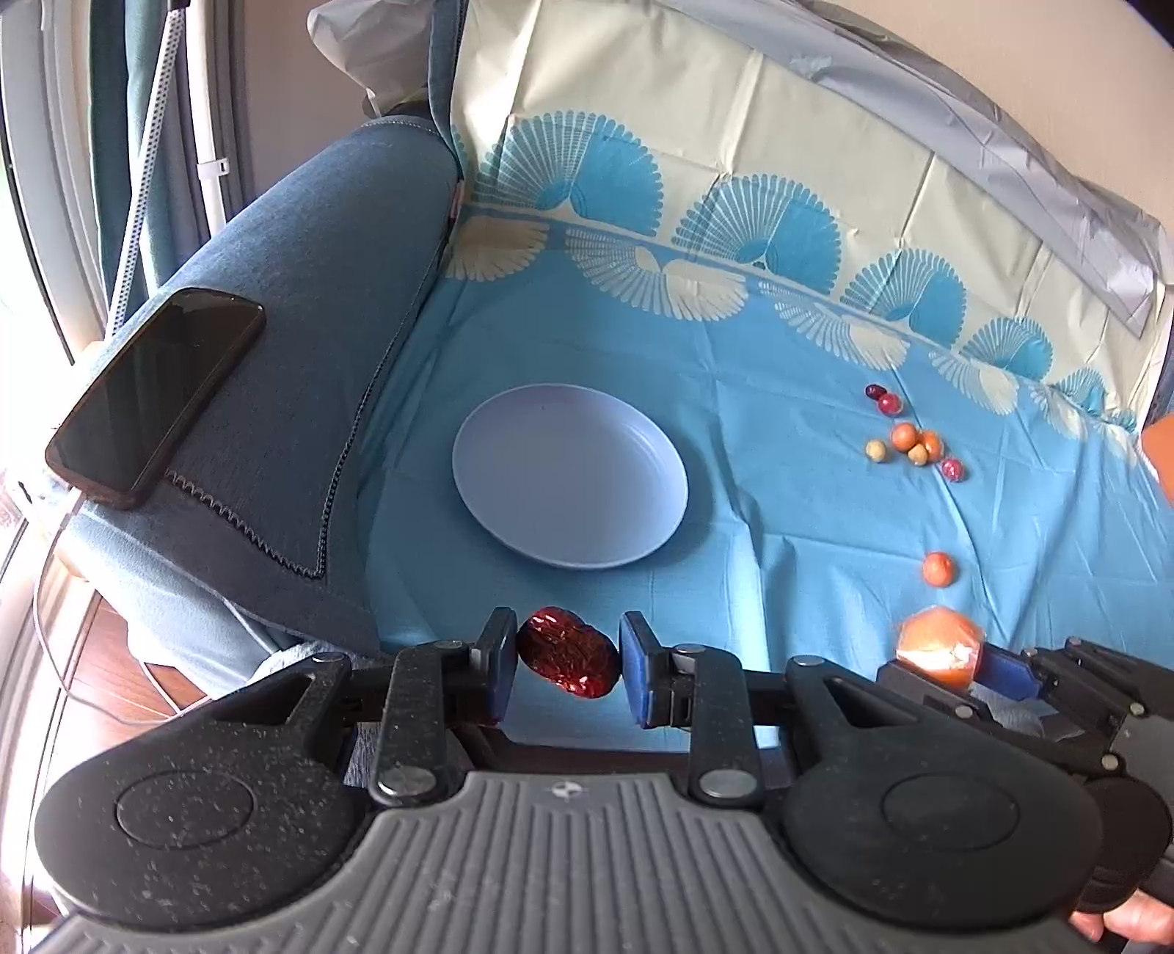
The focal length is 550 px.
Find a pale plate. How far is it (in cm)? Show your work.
Pixel: (513, 514)
Endpoints: (455, 438), (684, 515)
Span in the image = √((684 − 455)² + (515 − 438)²) = 242 px
Actual span ≈ 19.7 cm
Depth = focal length × actual span / span in the image = 550 × 19.7 / 242 = 44.8 cm
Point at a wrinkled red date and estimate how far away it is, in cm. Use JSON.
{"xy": [566, 660], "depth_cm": 13.2}
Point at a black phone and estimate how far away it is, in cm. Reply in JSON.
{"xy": [154, 396], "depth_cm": 23.0}
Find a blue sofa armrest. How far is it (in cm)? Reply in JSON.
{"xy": [308, 308], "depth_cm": 34.0}
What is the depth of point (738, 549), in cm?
44.0
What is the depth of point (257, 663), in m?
0.298
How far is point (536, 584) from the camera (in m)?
0.391
